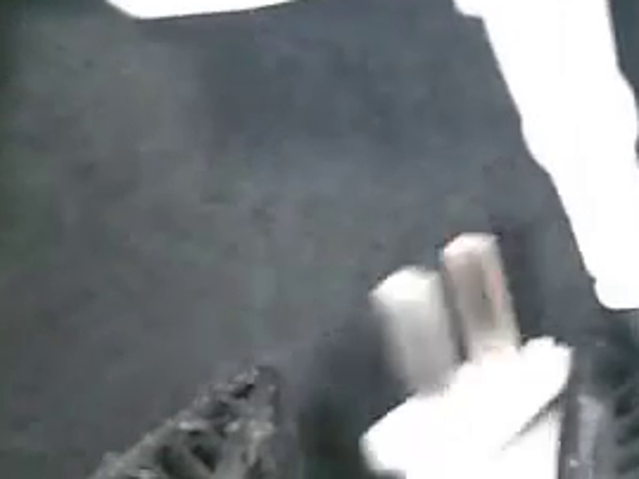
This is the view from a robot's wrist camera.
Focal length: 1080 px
distance from camera to the spot at column 331, row 148 in cm? Reply in plain English.
=> The distance between the lens and the spot at column 331, row 148 is 12.5 cm.
What's the camera depth reading for the spot at column 70, row 60 in cm? Reply in plain English.
=> Seen from the camera, the spot at column 70, row 60 lies at a depth of 12.8 cm.
how far the spot at column 597, row 183 from the spot at column 331, row 148
(Unit: cm) Reply in plain English.
=> The real-world distance between the spot at column 597, row 183 and the spot at column 331, row 148 is approximately 3.2 cm.
distance from camera to the spot at column 587, row 198 in cm? Reply in plain English.
=> The scene depth at the spot at column 587, row 198 is 10.9 cm.
depth from camera for the spot at column 526, row 428
(Unit: cm) Reply in plain English.
=> The spot at column 526, row 428 sits 12.2 cm from the camera.
From the camera, how far is the spot at column 362, row 145 in cm? Reply in plain English.
=> Looking through the camera, the spot at column 362, row 145 is about 12.5 cm away.
How much distance separates the camera from the spot at column 412, row 238 in cm? Reply in plain English.
=> The photo places the spot at column 412, row 238 at a depth of 12.5 cm.
Range to the spot at column 597, row 183 in cm? Reply in plain English.
=> The distance between the lens and the spot at column 597, row 183 is 10.8 cm.
